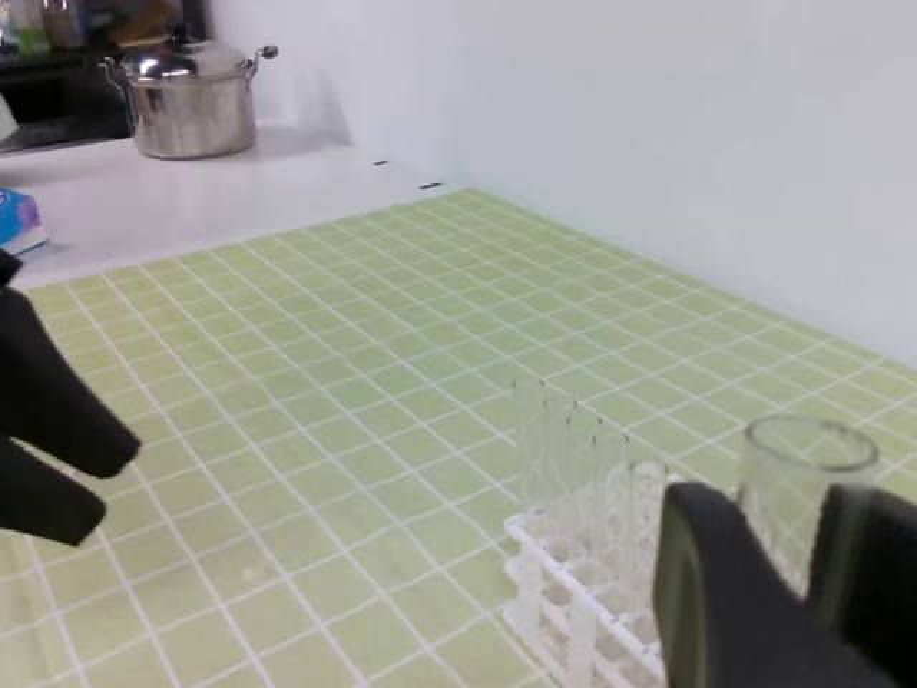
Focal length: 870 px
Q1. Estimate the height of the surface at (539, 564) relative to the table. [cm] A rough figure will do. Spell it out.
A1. Six centimetres

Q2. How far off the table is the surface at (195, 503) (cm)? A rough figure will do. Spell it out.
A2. Zero centimetres

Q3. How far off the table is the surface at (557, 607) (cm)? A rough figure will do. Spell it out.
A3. Four centimetres

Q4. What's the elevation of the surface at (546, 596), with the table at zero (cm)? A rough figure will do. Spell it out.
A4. Four centimetres

